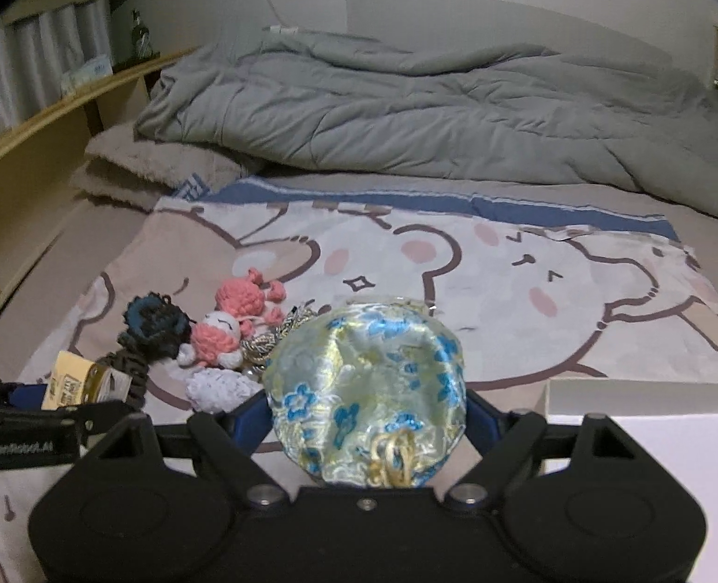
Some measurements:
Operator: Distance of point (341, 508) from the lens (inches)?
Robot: I'd say 2.0 in.
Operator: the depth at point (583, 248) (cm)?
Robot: 41.4 cm from the camera.
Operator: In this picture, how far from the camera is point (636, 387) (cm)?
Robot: Around 21.9 cm.
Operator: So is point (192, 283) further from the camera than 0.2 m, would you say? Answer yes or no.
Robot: yes
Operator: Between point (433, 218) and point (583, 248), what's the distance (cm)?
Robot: About 22.5 cm, straight-line.
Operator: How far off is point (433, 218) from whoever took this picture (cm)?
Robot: Looks like 47.6 cm.
